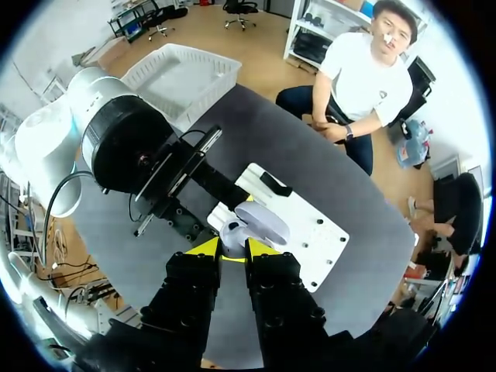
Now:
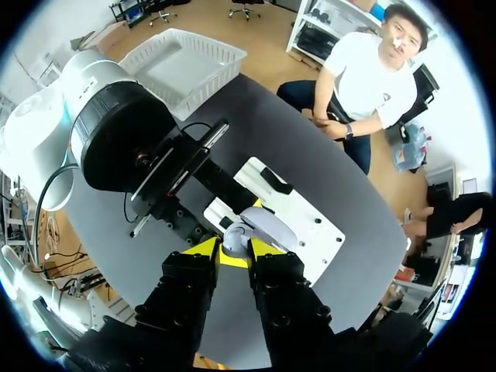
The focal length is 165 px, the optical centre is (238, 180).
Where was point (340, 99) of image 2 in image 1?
[338, 101]
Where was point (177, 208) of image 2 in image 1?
[176, 207]
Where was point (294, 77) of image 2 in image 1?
[292, 84]
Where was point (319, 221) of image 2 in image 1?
[321, 221]
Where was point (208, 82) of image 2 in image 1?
[206, 94]
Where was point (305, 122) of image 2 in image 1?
[304, 127]
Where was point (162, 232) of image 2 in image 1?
[167, 234]
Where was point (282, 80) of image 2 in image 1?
[280, 87]
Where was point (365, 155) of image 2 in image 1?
[367, 155]
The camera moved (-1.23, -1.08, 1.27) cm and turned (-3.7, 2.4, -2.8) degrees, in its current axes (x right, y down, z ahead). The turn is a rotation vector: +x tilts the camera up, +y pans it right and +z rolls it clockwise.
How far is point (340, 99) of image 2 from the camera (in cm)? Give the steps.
Match in image 1: (338, 101)
Lens distortion: too large to triangulate
Depth by eye ~ 67.5 cm
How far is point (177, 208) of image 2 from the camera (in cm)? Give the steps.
Match in image 1: (176, 207)
Lens distortion: small
Without the rotation = (176, 207) rotated by (3.7, -2.4, 2.8) degrees = (168, 193)
Disparity in y = 193 - 208 = -15 px
Pixels from centre = 193 - 180 = 13 px
Depth = (focal length * move down - pixels from centre * move ahead) / disparity = (165 * (-1.08) - 13 * 1.27) / (-15) = (-178.2 - 16.51) / (-15) = -194.71 / (-15) = 13.0 cm
